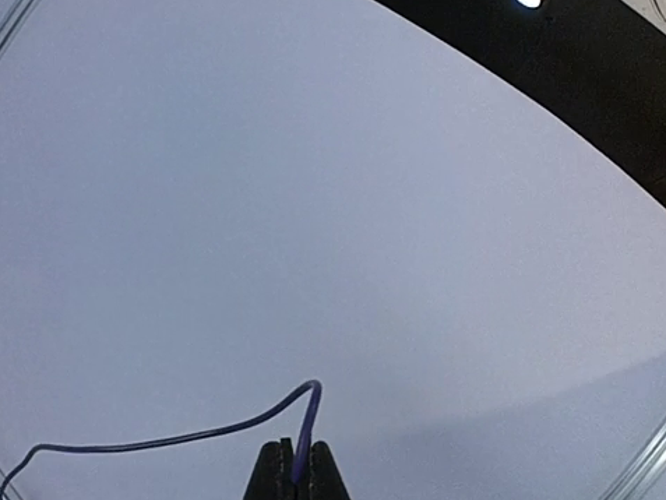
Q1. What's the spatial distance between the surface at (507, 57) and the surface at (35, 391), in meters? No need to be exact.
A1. 3.66 m

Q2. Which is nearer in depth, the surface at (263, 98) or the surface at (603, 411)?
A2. the surface at (603, 411)

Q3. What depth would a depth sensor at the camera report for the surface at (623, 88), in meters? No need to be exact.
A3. 2.86 m

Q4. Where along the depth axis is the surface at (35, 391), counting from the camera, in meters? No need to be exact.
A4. 0.62 m

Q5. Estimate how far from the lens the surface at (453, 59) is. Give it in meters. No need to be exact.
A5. 0.53 m

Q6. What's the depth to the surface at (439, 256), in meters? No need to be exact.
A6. 0.52 m

